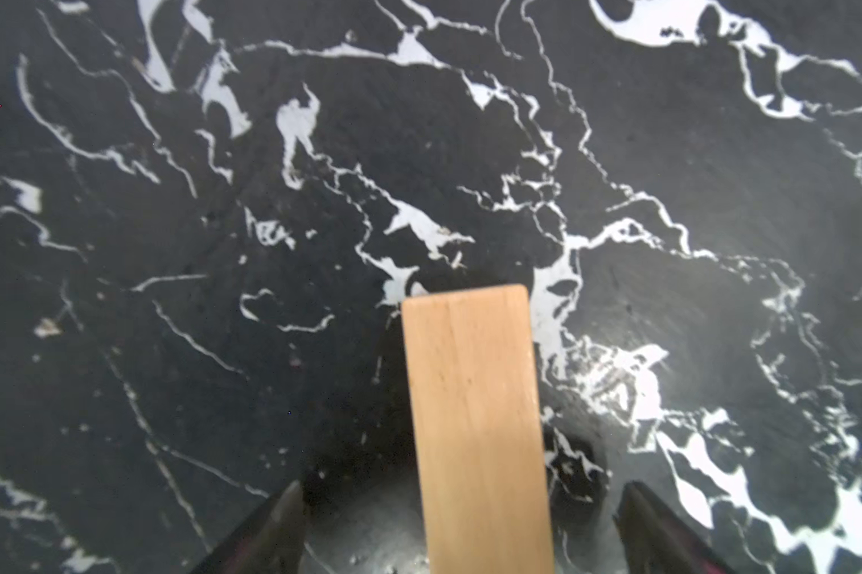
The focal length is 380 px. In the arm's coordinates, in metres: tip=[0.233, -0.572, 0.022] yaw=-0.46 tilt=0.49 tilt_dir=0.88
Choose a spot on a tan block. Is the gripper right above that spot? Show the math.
Tan block: at (478, 429)
Where the gripper would land: (469, 505)
Offset right in the image: about 0.001 m
Offset up in the image: about 0.021 m
Image right, in the arm's axes = (cos(yaw), sin(yaw)) = (cos(-0.46), sin(-0.46)) = (0.896, -0.444)
Image up, in the arm's axes = (-sin(yaw), cos(yaw)) = (0.444, 0.896)
Move = offset right * image right + offset up * image up = 0.001 * (0.896, -0.444) + 0.021 * (0.444, 0.896) = (0.010, 0.018) m
Goal = tip + move = (0.233, -0.572) + (0.010, 0.018) = (0.243, -0.554) m
Length of the move = sqrt(0.010^2 + 0.018^2) = 0.021 m
Lined up (within 0.02 m)? 0.021 >= 0.02, so no
